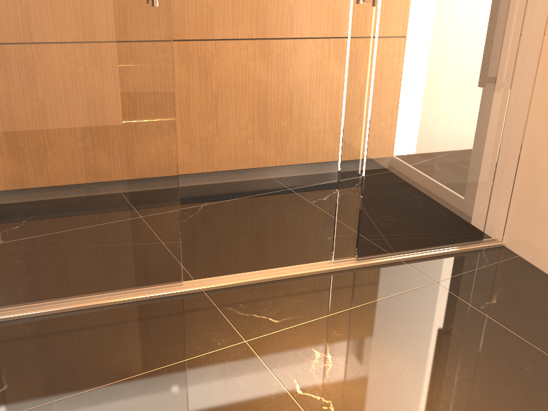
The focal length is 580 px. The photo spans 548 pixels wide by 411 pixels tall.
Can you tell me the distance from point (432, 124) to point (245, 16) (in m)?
1.40

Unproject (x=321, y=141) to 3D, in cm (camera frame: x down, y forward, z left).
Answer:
(-44, 391, -32)

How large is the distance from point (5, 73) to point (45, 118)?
0.20m

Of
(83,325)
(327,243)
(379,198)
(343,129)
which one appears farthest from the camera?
(327,243)

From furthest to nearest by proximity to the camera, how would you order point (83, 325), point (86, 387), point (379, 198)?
1. point (379, 198)
2. point (83, 325)
3. point (86, 387)

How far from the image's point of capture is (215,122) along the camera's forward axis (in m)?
3.62

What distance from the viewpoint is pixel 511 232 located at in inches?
119

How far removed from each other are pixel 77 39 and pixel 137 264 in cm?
95

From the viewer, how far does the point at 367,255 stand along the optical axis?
9.28ft

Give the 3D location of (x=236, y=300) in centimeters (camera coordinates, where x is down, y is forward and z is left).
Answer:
(42, 252, 17)

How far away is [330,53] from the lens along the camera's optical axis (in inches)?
145

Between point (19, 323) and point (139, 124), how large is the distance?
37.2 inches

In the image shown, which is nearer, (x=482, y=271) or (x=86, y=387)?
(x=86, y=387)

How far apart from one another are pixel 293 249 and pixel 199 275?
541 mm

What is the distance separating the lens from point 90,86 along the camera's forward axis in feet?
7.02

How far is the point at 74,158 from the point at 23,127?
0.21 metres

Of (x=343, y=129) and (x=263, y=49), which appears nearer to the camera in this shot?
(x=343, y=129)

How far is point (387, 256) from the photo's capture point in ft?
9.42

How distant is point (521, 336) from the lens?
2.34 m

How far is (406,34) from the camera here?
8.02 ft

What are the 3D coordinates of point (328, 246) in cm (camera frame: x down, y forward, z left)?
(22, 303, -29)

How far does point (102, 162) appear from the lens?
226 centimetres

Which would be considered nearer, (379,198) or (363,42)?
(363,42)
